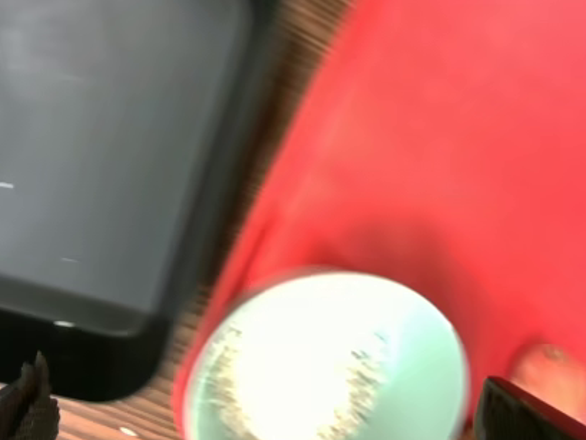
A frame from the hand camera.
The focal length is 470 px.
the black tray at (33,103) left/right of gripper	left
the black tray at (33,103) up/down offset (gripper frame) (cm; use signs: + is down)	-3.8
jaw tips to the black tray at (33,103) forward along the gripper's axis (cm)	12.3
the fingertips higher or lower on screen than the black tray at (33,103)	lower
